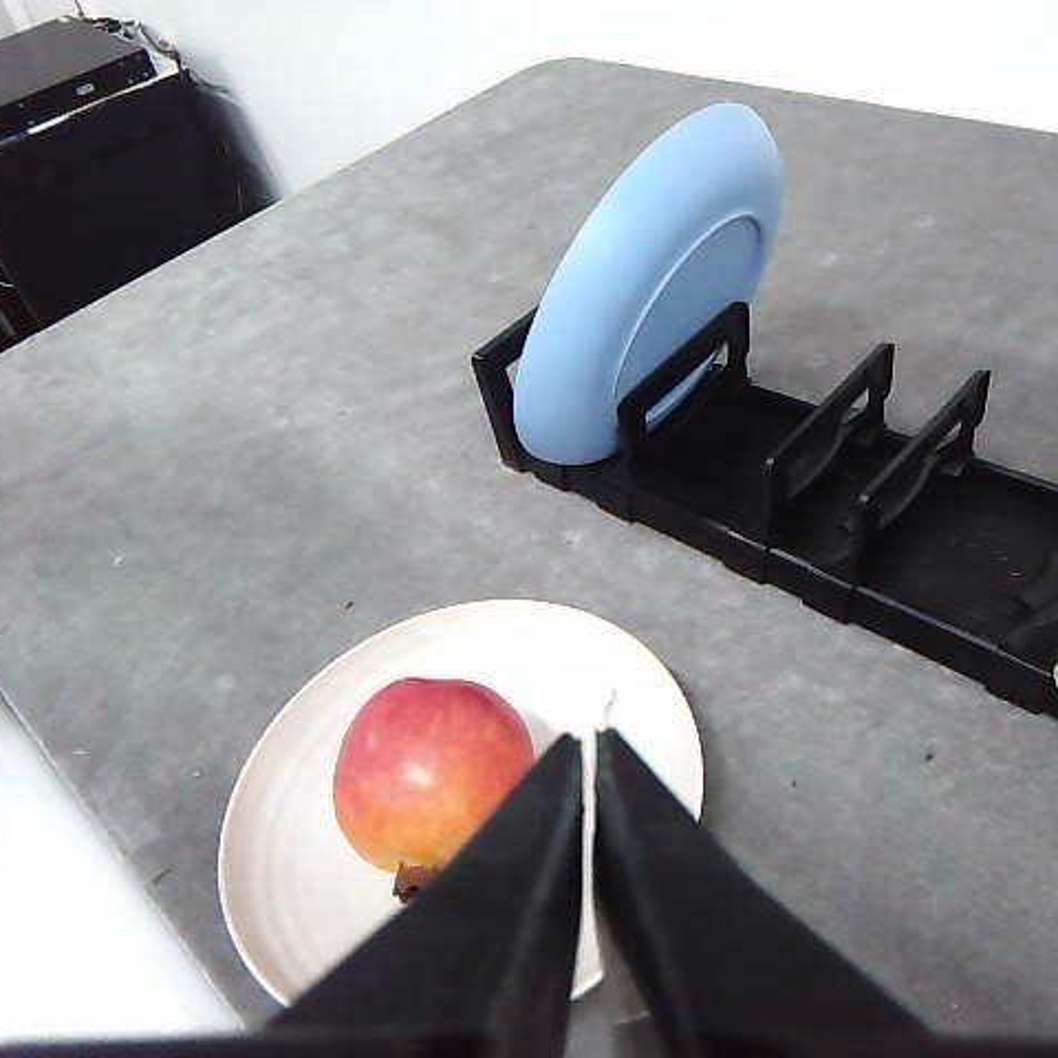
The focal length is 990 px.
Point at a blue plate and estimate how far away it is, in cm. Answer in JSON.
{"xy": [677, 241], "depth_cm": 43.5}
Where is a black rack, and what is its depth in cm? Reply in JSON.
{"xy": [959, 556], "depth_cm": 47.1}
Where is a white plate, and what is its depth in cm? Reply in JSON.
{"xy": [298, 893], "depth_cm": 40.5}
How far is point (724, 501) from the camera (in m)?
0.52
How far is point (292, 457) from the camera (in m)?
0.64
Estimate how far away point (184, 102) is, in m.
1.61
